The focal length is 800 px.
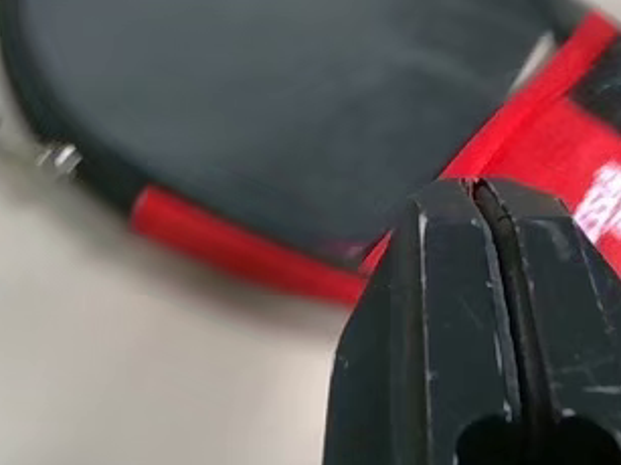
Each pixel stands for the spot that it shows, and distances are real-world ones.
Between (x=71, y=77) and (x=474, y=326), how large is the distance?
0.159m

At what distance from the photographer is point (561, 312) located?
67 millimetres

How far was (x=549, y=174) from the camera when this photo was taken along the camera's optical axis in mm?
209

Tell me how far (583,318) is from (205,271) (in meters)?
0.133

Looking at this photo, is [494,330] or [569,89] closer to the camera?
[494,330]

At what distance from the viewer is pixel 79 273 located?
0.189 metres

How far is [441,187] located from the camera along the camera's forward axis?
0.087m

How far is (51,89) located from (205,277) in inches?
2.35

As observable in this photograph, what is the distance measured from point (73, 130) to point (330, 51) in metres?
0.076

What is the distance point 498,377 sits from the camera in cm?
6.3

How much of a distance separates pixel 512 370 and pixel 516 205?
0.91 inches

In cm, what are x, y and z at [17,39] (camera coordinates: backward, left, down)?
(-20.7, 7.4, -4.9)

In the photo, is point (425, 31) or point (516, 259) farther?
point (425, 31)

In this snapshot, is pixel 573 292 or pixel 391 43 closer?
pixel 573 292

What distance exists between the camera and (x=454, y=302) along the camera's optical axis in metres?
0.068

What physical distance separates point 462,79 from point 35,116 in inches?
4.57

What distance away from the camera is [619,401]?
0.060 metres

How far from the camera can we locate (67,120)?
0.195m

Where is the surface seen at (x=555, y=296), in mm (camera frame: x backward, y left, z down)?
(-69, -21, 6)

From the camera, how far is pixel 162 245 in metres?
0.193

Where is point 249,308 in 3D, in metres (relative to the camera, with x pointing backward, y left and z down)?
(-0.187, 0.013, 0.017)
